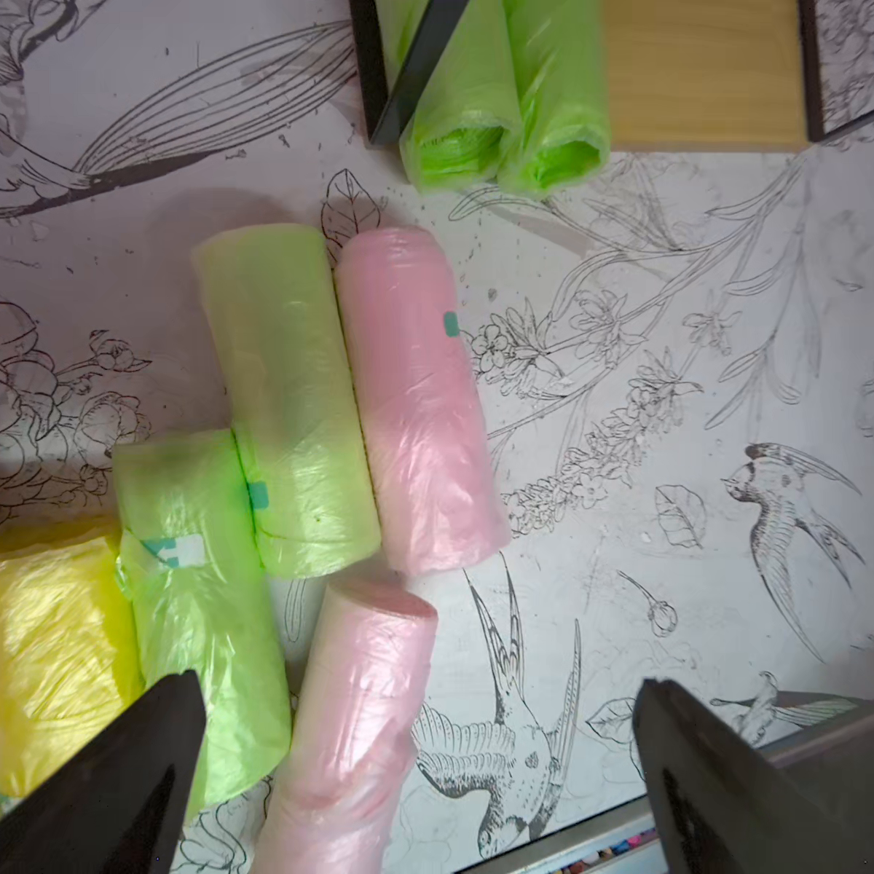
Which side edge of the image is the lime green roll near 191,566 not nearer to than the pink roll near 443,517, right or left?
right

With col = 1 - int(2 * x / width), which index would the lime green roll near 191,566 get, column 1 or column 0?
column 1

